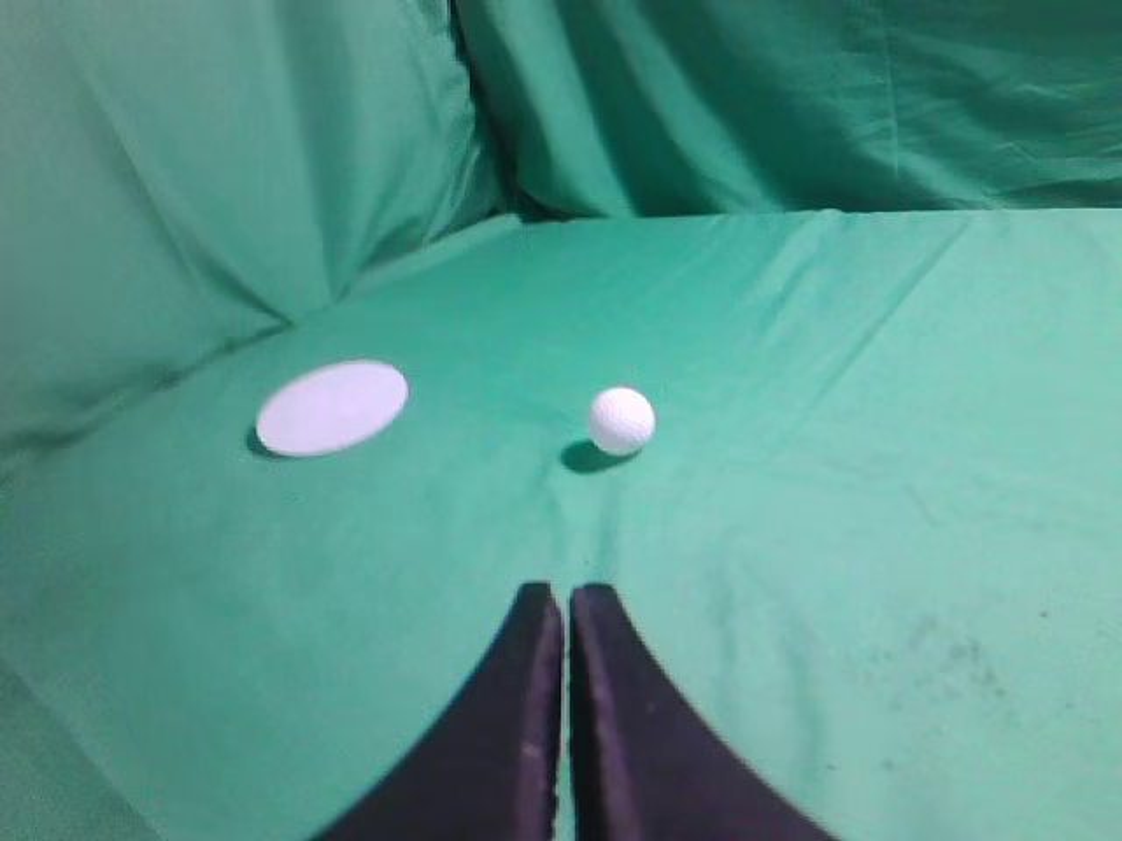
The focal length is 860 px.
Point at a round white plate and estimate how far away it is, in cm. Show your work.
Location: (340, 403)
Edges: (259, 439), (404, 377)
Apparent size = sqrt((404 - 259)**2 + (439 - 377)**2) = 158 px
Real size ~ 12.2 cm
Distance = focal length * real size / apparent size = 860 * 12.2 / 158 = 66.4 cm
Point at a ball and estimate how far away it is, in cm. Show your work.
Location: (621, 416)
Edges: (622, 388), (622, 456)
Apparent size = 456 - 388 = 68 px
Real size ~ 4.1 cm
Distance = focal length * real size / apparent size = 860 * 4.1 / 68 = 51.9 cm
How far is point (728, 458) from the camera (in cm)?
49.8
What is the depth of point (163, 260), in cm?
82.6
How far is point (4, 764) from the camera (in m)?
0.420
